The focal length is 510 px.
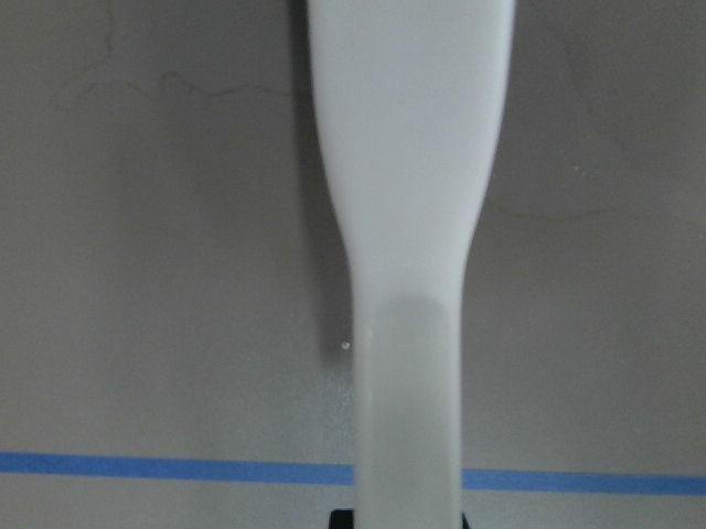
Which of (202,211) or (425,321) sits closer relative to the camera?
(425,321)

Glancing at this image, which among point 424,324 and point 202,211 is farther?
point 202,211

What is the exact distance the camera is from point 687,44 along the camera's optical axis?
15.0 centimetres

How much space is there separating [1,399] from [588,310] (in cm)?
21.6

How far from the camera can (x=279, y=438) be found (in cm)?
19.8

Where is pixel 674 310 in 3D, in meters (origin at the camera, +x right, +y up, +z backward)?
(0.115, -0.017, -0.183)

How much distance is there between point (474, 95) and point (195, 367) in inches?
5.21

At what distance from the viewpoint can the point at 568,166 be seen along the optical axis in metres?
0.162

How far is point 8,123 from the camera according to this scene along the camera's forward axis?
152 mm

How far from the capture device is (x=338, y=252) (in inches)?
6.71

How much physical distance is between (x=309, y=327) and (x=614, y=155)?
115mm

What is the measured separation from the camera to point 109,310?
0.577ft

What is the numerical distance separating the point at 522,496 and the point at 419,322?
0.431 ft

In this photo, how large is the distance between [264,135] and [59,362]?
0.112 meters

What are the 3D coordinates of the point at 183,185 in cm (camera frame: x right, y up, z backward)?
(-5.4, 2.4, -16.1)

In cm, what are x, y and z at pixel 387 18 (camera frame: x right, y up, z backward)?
(0.8, 5.7, -11.8)

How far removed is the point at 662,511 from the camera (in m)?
0.218

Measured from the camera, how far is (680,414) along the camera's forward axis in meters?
0.200

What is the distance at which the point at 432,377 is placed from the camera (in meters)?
0.127

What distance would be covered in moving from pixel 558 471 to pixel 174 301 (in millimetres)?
166

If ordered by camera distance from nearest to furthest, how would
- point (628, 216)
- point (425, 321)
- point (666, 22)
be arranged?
1. point (425, 321)
2. point (666, 22)
3. point (628, 216)

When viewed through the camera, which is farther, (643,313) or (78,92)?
(643,313)

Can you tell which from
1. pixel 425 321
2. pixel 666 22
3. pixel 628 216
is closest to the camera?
pixel 425 321
